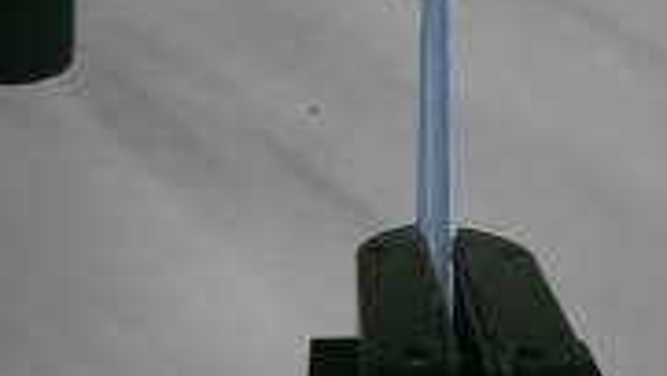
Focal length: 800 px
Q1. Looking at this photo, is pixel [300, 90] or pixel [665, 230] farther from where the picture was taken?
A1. Pixel [300, 90].

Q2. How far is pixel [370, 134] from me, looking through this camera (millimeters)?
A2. Roughly 218 mm.

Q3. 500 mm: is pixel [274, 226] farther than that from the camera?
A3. Nope.

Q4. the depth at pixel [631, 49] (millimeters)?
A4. Roughly 208 mm.

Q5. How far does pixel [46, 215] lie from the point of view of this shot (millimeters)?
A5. Roughly 236 mm.

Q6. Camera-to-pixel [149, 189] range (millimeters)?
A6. Roughly 231 mm.

